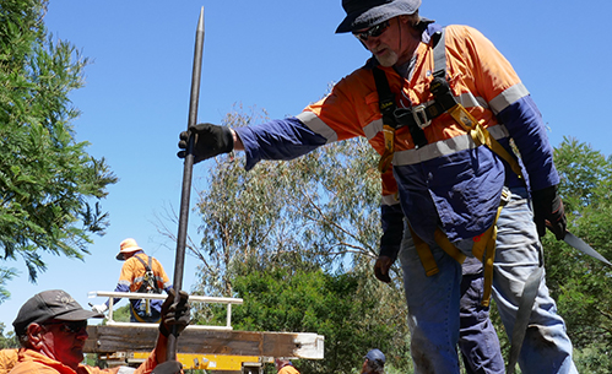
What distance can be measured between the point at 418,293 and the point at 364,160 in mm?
27581

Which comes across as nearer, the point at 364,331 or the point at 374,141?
the point at 374,141

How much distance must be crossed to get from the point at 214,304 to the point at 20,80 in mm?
23516

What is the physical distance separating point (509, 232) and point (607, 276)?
54.6 ft

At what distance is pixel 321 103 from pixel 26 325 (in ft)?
6.01

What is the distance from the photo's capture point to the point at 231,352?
7.90 m

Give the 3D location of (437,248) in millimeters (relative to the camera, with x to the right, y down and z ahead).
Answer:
(620, 292, 3595)

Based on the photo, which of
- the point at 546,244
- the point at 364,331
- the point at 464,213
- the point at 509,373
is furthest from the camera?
the point at 364,331

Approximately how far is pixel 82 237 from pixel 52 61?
2.82 meters

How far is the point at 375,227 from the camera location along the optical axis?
3089 centimetres

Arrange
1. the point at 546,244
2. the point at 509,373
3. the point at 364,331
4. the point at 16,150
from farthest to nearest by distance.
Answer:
the point at 364,331, the point at 546,244, the point at 16,150, the point at 509,373

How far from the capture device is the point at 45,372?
3222mm

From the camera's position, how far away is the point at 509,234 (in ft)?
11.3

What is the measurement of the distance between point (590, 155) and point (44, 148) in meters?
17.7

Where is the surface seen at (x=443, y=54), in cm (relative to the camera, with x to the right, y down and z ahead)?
(60, -58, 339)

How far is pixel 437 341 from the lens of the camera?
11.5 feet

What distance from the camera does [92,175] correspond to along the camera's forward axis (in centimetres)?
1055

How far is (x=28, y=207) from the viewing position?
28.0ft

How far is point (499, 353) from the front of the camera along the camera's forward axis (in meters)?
3.62

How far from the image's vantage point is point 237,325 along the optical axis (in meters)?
27.7

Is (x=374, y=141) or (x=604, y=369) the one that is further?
(x=604, y=369)

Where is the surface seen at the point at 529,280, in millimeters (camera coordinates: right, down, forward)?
(917, 385, 3128)

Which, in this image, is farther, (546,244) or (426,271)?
(546,244)
